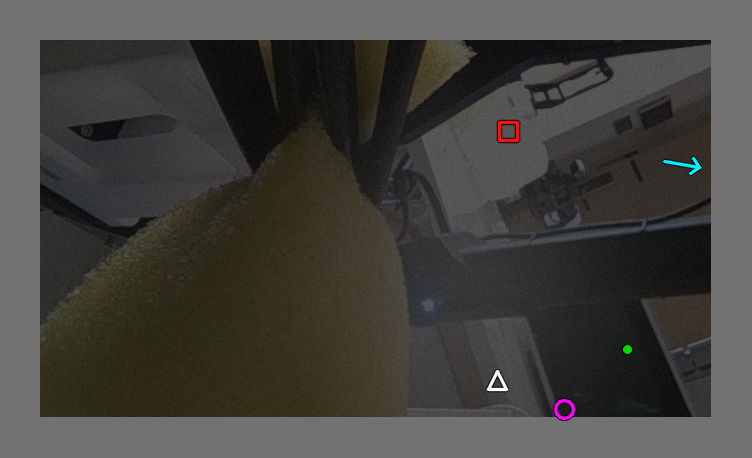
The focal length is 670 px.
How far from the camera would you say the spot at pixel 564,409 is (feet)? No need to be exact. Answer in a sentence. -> The z-distance from the camera to the spot at pixel 564,409 is 5 feet.
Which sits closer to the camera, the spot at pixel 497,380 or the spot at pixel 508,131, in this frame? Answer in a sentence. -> Comparing how far the spot at pixel 497,380 and the spot at pixel 508,131 are from the camera, the nearer is the spot at pixel 497,380.
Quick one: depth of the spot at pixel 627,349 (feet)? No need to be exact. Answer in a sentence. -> The spot at pixel 627,349 appears at a camera distance of 5 feet.
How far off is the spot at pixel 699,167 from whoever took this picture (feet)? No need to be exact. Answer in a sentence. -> The spot at pixel 699,167 has a depth from the camera of 14 feet.
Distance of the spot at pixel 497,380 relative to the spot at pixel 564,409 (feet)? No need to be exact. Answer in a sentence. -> The straight-line distance between the spot at pixel 564,409 and the spot at pixel 497,380 is 1 foot.
